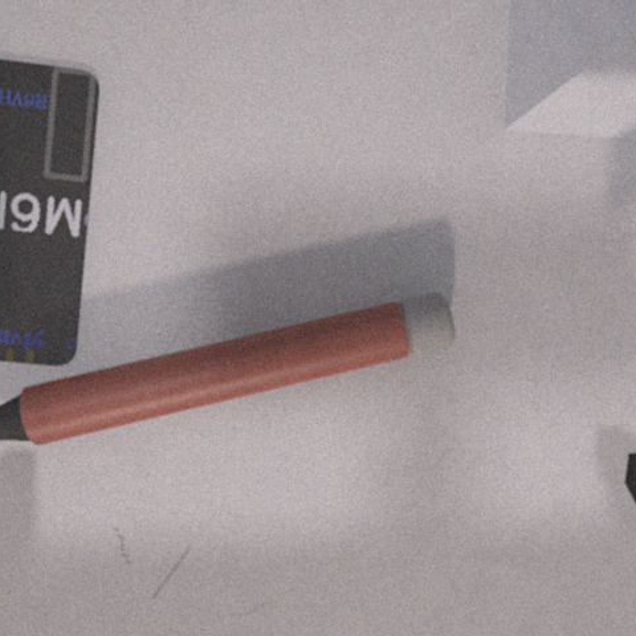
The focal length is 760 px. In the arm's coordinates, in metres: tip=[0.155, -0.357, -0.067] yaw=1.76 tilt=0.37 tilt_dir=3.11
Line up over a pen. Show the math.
Pen: at (217, 372)
Going straight down, the gripper lands at: (306, 444)
Offset right in the picture: about -0.015 m
Offset up in the picture: about 0.016 m
Picture right, in the arm's axes = (cos(yaw), sin(yaw)) = (cos(1.76), sin(1.76)) = (-0.188, 0.982)
Picture up, in the arm's axes = (-sin(yaw), cos(yaw)) = (-0.982, -0.188)
Move = offset right * picture right + offset up * picture up = -0.015 * (-0.188, 0.982) + 0.016 * (-0.982, -0.188) = (-0.013, -0.018) m
Goal = tip + move = (0.155, -0.357) + (-0.013, -0.018) = (0.142, -0.375) m
Distance to move = sqrt((-0.013)^2 + (-0.018)^2) = 0.022 m
Already lined up (within 0.02 m)? 0.022 >= 0.02, so no
